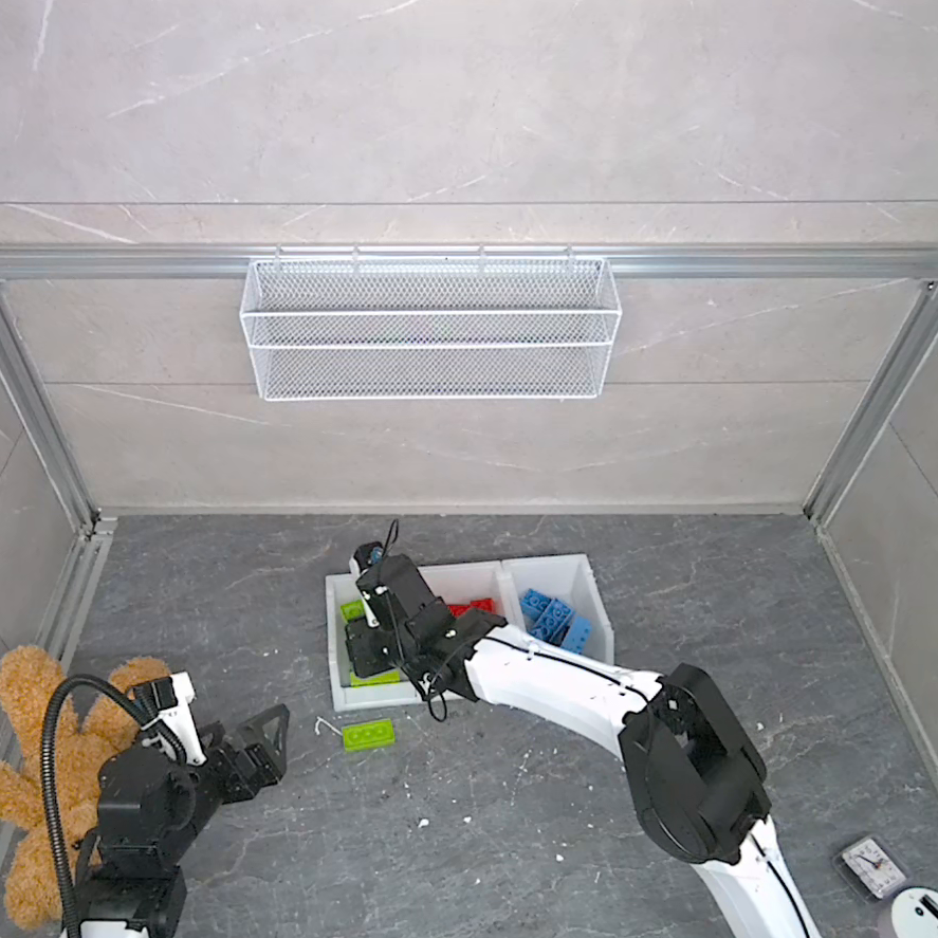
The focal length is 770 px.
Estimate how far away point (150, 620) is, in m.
1.105
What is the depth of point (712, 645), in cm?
107.7
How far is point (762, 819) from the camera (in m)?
0.607
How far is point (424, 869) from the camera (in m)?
0.875
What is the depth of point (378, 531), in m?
1.206
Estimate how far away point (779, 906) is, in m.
0.614
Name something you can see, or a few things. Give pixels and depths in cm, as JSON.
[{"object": "green lego brick", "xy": [382, 733], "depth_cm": 97.8}]
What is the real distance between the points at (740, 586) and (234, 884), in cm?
81.2
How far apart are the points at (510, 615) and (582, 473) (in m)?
0.336
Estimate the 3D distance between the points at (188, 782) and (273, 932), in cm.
22.8
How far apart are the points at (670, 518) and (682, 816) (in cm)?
75.7
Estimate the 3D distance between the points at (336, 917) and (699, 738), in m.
0.455
